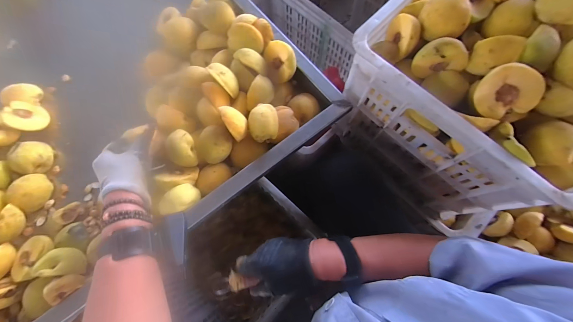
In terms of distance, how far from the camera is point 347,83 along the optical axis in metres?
0.47

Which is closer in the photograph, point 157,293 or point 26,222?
point 157,293

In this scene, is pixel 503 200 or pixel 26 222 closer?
pixel 503 200

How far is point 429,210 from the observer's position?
557 mm

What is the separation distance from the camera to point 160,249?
32.0 cm

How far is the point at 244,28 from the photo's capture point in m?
0.45

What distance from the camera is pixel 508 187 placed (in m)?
0.34

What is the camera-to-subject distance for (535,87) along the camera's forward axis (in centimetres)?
28.9

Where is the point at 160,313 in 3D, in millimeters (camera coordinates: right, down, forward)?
(-141, 171, 279)

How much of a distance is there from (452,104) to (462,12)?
12.0cm

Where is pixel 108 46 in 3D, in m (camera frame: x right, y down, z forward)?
(-0.622, -0.401, 0.873)

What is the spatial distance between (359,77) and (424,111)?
0.388ft

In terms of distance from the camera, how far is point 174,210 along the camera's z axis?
1.270ft

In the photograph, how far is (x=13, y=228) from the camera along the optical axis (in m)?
0.41

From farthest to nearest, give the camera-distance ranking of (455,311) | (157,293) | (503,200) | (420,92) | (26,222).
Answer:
(26,222), (503,200), (420,92), (157,293), (455,311)

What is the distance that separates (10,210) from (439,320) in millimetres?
625

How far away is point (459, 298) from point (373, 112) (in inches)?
12.29

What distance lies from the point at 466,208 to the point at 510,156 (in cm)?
19.6

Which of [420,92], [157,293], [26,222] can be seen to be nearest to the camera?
[157,293]

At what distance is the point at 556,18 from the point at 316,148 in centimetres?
42.6

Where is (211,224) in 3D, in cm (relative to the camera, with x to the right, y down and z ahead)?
(-21.7, 18.5, 72.5)

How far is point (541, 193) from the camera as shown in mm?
306

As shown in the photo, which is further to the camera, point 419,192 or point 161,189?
point 419,192
